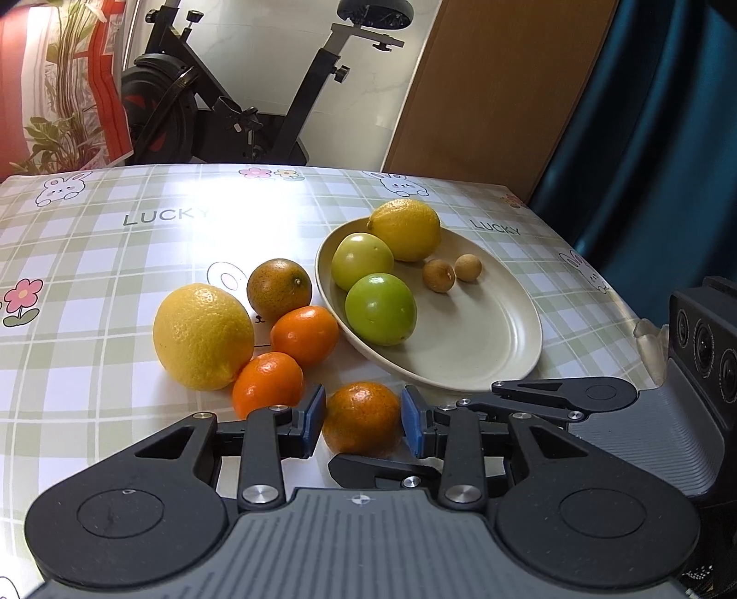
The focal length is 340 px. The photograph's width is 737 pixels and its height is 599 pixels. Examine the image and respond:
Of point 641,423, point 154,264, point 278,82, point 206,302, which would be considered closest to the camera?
point 641,423

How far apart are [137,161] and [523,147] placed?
3.807 feet

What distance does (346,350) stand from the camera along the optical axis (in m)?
0.227

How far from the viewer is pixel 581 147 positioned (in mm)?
503

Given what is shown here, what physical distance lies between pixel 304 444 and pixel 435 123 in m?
0.633

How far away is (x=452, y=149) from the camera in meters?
0.601

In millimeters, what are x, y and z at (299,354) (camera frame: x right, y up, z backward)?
(-34, -24, -189)

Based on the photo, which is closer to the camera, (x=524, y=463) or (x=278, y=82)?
(x=524, y=463)

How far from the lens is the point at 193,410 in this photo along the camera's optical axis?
0.552ft

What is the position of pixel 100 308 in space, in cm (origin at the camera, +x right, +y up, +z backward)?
(-18.3, 0.3, -19.1)

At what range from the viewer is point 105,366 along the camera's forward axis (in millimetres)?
166

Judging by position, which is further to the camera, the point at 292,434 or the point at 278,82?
the point at 278,82

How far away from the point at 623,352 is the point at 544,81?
495 millimetres

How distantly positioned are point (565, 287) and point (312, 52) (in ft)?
3.673

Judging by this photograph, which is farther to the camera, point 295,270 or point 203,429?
point 295,270

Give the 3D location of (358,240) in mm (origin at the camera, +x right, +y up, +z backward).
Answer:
(-2, 51, -242)

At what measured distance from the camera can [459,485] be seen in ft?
0.203

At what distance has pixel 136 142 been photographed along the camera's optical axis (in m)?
0.875

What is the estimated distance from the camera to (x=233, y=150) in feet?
3.138

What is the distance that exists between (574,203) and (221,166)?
61.7 centimetres

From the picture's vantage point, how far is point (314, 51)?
941mm

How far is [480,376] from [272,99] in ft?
4.097

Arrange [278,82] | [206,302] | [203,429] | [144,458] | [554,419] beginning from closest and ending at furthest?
[144,458] → [203,429] → [554,419] → [206,302] → [278,82]
